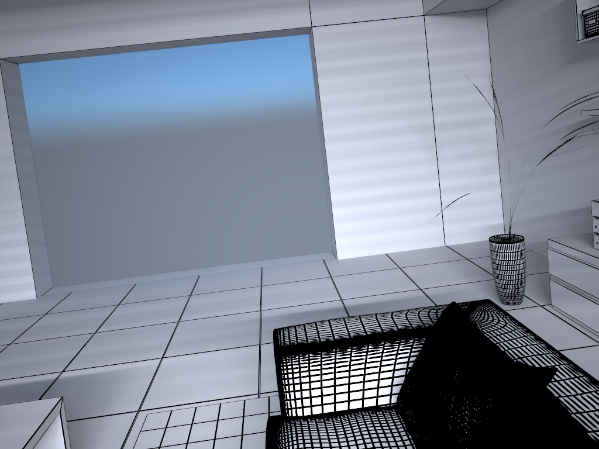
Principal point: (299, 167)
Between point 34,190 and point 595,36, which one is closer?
point 595,36

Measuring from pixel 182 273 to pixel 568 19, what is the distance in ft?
13.1

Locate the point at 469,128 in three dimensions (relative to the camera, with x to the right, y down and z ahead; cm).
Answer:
(164, -37, 497)

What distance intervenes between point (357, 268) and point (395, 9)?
2.43 m

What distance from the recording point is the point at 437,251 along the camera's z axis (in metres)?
4.86

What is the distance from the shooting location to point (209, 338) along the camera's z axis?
3.40m

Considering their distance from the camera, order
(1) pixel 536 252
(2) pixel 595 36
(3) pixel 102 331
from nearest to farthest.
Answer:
(2) pixel 595 36 < (3) pixel 102 331 < (1) pixel 536 252

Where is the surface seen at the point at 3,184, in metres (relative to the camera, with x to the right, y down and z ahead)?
(-2.70, 0.16, 4.71)

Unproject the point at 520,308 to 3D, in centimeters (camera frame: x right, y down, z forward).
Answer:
(141, 91, 330)

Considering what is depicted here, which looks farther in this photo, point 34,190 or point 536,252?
point 34,190

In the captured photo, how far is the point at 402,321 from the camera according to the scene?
1.92m

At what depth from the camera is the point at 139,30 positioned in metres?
4.69

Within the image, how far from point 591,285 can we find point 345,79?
2.78 m

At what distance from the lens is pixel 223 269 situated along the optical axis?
16.8ft

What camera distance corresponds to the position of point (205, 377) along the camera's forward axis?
112 inches

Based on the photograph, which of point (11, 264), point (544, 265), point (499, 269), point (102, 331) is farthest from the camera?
point (11, 264)

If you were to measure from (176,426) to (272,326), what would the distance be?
3.82ft

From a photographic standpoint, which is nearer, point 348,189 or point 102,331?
point 102,331

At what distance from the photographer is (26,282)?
479 cm

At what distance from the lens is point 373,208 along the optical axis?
496 cm

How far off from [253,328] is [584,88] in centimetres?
280

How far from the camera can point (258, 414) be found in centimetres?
241

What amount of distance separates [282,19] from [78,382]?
3.36 meters
